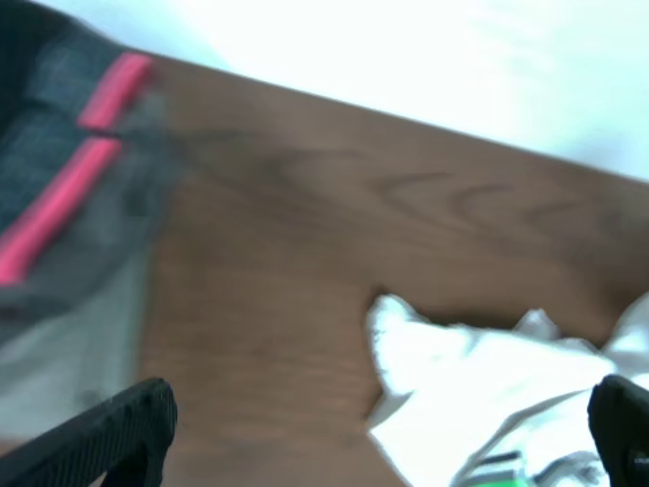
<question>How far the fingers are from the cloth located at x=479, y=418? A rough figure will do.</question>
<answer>Roughly 28 centimetres.</answer>
